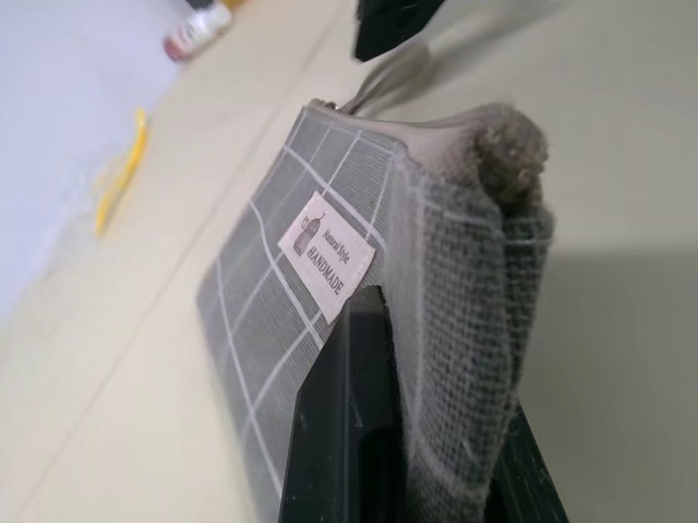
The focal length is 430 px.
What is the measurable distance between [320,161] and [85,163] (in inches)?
22.74

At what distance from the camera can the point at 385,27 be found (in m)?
0.186

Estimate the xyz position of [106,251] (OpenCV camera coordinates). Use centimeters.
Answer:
(-24.3, -1.1, 43.2)

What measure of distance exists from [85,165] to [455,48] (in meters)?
0.576

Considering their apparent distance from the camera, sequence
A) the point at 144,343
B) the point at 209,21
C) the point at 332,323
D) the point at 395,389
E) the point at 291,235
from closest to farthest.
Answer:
the point at 395,389, the point at 332,323, the point at 291,235, the point at 144,343, the point at 209,21

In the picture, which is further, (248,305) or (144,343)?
(144,343)

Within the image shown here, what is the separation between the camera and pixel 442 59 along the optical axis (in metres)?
0.216

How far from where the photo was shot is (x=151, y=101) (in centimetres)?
65.6

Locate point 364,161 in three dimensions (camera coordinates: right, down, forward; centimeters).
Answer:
(0.5, -3.0, 13.1)

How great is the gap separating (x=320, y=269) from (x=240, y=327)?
5.8 centimetres

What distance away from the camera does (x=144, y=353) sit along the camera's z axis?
261mm

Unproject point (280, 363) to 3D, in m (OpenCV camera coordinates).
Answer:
(-0.021, 0.031, 0.134)

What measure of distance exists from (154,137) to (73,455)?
1.362 feet

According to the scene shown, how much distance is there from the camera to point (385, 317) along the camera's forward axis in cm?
7.2

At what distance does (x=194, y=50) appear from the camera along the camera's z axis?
0.617m

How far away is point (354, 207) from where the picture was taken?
127 millimetres

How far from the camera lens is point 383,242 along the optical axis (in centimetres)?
10.9

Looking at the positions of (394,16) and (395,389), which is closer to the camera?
(395,389)

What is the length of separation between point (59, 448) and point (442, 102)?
11.98 inches

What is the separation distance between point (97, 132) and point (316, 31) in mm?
412

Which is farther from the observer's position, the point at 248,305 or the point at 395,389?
the point at 248,305

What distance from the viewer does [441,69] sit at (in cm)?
21.3

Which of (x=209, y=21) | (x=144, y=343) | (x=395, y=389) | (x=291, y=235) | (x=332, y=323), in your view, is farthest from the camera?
(x=209, y=21)
